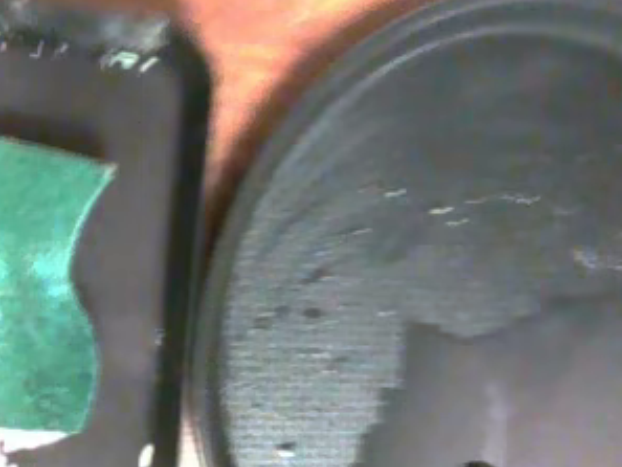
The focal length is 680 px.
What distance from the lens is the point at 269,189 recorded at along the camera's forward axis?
316mm

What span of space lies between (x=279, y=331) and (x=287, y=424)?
0.045m

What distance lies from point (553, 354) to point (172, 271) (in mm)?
205

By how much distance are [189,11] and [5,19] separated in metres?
0.082

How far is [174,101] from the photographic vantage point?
0.997ft

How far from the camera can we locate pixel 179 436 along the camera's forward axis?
11.71 inches

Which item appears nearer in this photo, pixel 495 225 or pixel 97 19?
pixel 97 19

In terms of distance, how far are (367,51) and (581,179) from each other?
0.444ft

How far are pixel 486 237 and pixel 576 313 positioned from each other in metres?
0.067

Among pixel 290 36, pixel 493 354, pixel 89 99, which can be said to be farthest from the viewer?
pixel 493 354

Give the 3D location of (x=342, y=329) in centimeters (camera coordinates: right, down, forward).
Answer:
(1.4, 4.6, 33.2)

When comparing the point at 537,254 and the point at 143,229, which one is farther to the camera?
the point at 537,254

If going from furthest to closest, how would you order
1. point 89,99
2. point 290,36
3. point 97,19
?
point 290,36 > point 89,99 > point 97,19

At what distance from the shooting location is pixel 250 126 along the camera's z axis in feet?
1.045

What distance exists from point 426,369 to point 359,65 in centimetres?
15.1

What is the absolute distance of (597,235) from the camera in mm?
380

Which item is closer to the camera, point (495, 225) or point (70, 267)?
point (70, 267)

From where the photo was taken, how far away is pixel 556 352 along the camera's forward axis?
1.224 ft

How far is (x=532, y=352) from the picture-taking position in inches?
14.50

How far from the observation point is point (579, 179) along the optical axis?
375 mm

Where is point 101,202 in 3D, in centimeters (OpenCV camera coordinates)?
(-9.3, -1.4, 29.4)

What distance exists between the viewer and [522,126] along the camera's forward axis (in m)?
0.363

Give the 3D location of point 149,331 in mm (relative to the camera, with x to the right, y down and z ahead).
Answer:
(-74, 45, 301)
